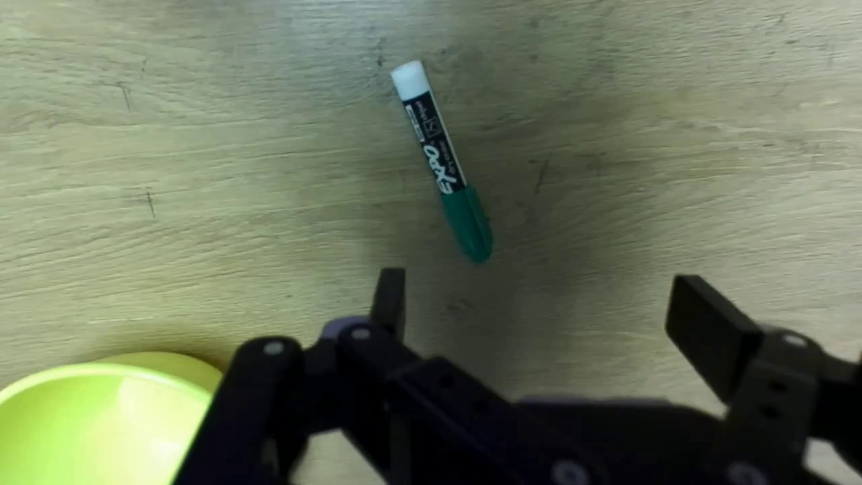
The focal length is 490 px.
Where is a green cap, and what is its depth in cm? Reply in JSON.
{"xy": [462, 206], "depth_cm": 30.2}
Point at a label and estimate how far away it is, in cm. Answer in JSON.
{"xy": [423, 115], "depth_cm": 27.7}
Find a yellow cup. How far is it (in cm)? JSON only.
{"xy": [100, 418], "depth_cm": 33.7}
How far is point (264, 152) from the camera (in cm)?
29.2
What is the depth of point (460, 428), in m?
0.08
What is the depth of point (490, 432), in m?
0.08
